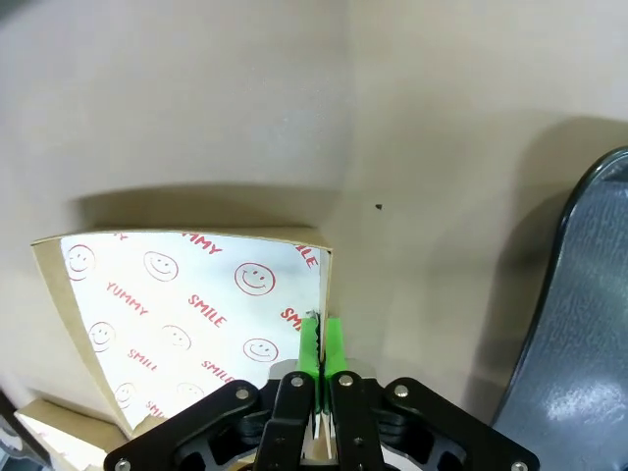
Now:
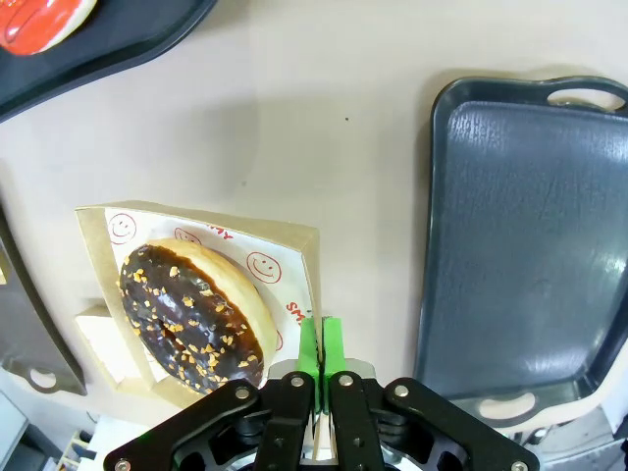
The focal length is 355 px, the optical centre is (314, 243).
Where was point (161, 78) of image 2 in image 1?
[47, 119]
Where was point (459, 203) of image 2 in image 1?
[551, 338]
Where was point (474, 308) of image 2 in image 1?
[530, 445]
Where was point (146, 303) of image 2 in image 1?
out of view
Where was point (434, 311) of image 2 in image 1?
hidden
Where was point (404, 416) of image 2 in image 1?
on the gripper
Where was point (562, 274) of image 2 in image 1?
out of view
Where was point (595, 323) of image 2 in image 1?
out of view
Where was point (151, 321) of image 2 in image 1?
out of view
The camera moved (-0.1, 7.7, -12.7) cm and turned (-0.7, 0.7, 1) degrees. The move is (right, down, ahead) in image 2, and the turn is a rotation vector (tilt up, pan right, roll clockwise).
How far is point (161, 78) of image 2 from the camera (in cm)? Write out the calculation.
Match in image 1: (47, 119)
Lens distortion: too large to triangulate
Depth by eye: about 24.9 cm
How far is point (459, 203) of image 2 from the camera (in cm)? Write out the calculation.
Match in image 1: (551, 338)
Lens distortion: too large to triangulate
Depth by eye: about 27.5 cm
